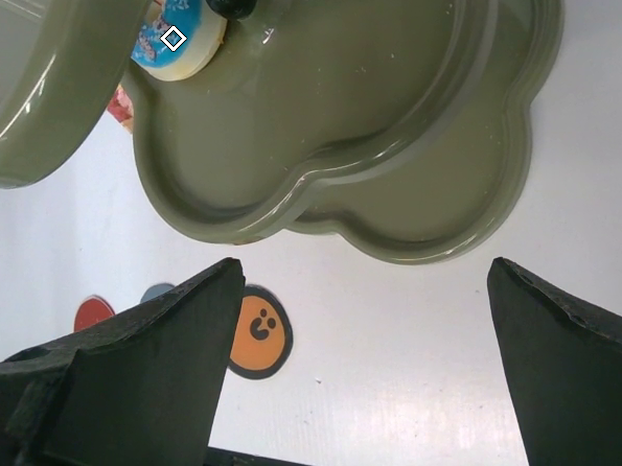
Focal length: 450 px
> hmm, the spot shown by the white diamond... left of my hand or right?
left
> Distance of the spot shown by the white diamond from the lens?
about 0.23 metres
